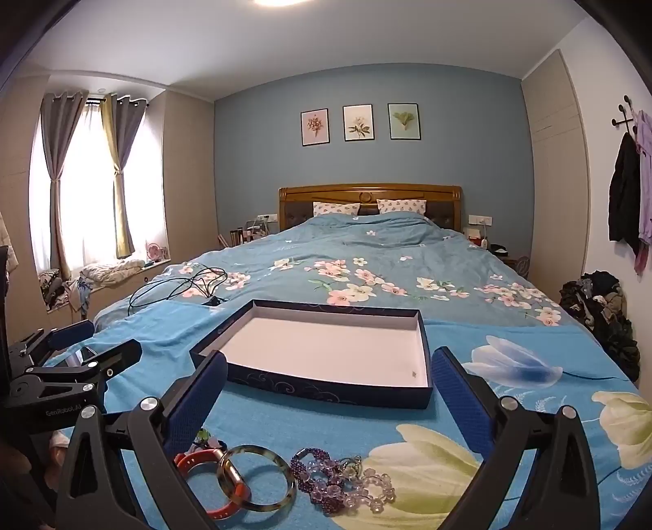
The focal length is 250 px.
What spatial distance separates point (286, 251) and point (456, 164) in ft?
6.19

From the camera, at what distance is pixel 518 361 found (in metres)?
0.27

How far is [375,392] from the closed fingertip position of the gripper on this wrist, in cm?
13.5

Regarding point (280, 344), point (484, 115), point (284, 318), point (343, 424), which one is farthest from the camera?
point (484, 115)

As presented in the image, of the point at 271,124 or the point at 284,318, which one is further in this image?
the point at 271,124

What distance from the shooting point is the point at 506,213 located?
76.44 inches

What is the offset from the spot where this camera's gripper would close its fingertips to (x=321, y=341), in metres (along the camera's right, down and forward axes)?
(-0.010, 0.052, 0.244)

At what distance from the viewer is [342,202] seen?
7.532 feet

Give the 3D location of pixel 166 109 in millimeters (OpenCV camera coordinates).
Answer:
(-1697, -1826, 1743)

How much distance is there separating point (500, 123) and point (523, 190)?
71.8cm

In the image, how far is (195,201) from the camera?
2484 millimetres

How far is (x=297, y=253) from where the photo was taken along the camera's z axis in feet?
3.67

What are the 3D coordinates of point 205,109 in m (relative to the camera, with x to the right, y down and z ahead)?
(-1.508, -2.132, 2.277)

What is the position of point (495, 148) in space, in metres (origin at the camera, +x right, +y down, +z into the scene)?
(1.642, -1.308, 1.768)

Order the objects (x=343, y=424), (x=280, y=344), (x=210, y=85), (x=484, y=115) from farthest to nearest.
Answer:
(x=210, y=85) → (x=484, y=115) → (x=280, y=344) → (x=343, y=424)

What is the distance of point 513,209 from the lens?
1.90 m

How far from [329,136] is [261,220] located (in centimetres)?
119.5

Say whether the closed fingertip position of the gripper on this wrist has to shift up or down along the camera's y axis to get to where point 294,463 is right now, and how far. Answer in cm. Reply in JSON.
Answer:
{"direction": "down", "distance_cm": 12.1}

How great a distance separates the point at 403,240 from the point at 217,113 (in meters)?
2.79

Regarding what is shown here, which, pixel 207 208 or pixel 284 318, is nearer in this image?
pixel 284 318

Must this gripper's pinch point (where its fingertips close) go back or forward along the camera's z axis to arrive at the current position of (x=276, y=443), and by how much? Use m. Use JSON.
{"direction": "forward", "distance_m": 0.067}

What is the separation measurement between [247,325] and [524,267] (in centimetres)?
268.8

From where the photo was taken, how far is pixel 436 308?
0.62 m

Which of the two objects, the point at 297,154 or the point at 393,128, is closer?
the point at 393,128

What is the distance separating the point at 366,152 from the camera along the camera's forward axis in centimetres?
218.0

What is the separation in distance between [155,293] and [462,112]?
9.138 ft

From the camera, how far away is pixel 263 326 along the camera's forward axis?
420 mm
